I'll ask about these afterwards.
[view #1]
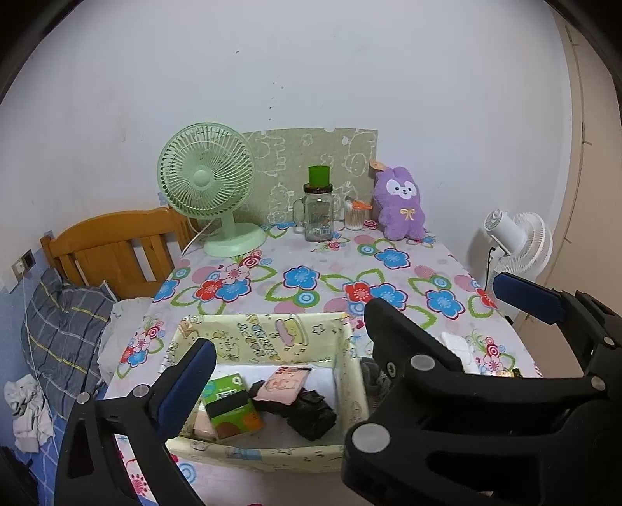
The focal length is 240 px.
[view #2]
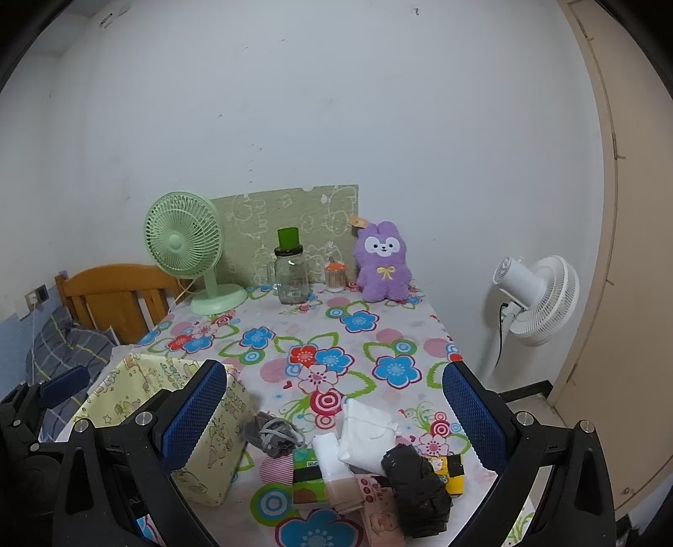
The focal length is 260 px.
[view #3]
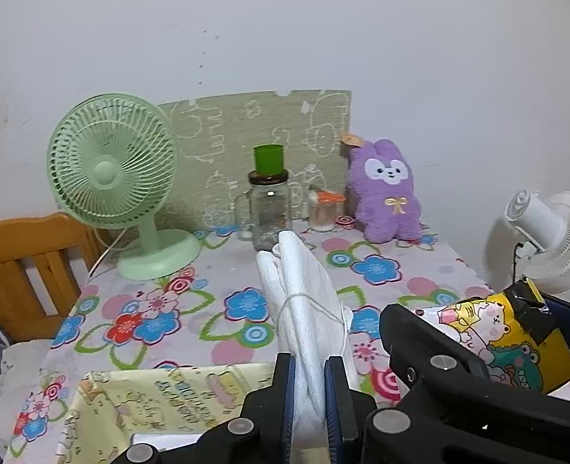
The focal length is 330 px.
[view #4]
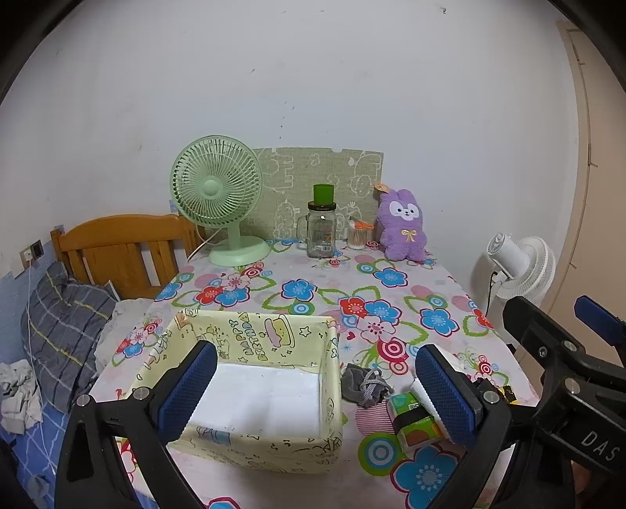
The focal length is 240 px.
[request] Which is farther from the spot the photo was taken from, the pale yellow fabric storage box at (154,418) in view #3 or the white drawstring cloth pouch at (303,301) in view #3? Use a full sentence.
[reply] Between the pale yellow fabric storage box at (154,418) in view #3 and the white drawstring cloth pouch at (303,301) in view #3, the object deeper in the scene is the pale yellow fabric storage box.
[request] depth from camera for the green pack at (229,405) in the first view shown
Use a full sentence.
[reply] The range from the camera to the green pack at (229,405) in the first view shown is 8.7 inches.
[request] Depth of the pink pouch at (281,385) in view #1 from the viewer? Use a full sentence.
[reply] The distance from the camera to the pink pouch at (281,385) in view #1 is 9.3 inches.
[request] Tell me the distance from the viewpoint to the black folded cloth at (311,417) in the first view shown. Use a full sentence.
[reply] The distance between the lens and the black folded cloth at (311,417) in the first view shown is 8.6 inches.
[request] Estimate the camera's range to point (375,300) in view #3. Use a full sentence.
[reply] As far as I can tell, point (375,300) in view #3 is 17.9 inches from the camera.
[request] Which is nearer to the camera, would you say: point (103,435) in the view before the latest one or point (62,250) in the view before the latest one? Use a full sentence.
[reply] Looking at point (103,435) in the view before the latest one and point (62,250) in the view before the latest one, what sits nearer the lens is point (103,435) in the view before the latest one.
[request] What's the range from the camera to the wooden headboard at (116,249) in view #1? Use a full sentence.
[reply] The depth of the wooden headboard at (116,249) in view #1 is 26.4 inches.
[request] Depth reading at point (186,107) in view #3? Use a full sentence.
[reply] The distance between the lens and point (186,107) in view #3 is 24.1 inches.
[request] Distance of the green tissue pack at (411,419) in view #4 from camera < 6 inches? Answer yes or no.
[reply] No
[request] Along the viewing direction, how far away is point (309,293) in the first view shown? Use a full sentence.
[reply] The image puts point (309,293) in the first view shown at a depth of 17.5 inches.
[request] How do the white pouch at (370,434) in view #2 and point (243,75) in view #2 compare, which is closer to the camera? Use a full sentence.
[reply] Measured from the camera, the closer of the white pouch at (370,434) in view #2 and point (243,75) in view #2 is the white pouch at (370,434) in view #2.
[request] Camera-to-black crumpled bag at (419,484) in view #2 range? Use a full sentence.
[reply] The z-distance from the camera to the black crumpled bag at (419,484) in view #2 is 7.0 inches.
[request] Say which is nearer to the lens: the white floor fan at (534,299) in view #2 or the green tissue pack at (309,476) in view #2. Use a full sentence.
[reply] The white floor fan at (534,299) in view #2 and the green tissue pack at (309,476) in view #2 differ in depth, and the closer of them is the green tissue pack.
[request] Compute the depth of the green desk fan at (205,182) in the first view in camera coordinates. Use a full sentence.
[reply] The green desk fan at (205,182) in the first view appears at a camera distance of 16.4 inches.
